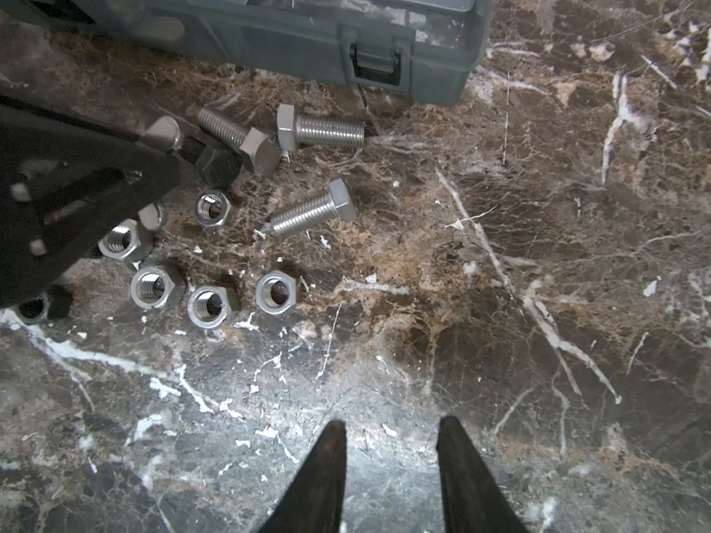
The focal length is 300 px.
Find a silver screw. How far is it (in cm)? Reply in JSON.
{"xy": [332, 204], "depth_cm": 17.4}
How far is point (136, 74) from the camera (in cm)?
19.6
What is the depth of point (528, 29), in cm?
19.9
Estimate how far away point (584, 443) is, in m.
0.181
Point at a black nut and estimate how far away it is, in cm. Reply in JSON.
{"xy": [48, 308], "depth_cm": 17.4}
